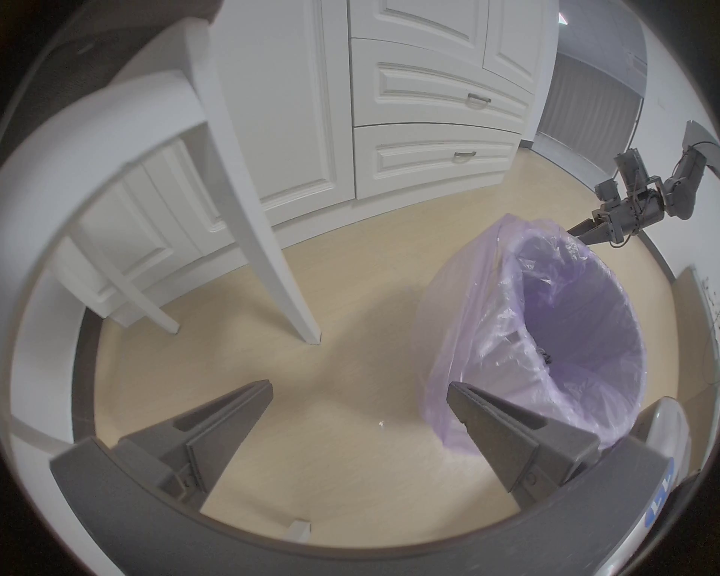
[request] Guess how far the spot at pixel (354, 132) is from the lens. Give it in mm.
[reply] 341 millimetres
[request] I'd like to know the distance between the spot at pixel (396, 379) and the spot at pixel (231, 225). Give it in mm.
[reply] 320 millimetres
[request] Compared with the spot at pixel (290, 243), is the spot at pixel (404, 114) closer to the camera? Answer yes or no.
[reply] Yes
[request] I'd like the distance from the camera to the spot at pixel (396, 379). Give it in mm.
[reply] 312 millimetres
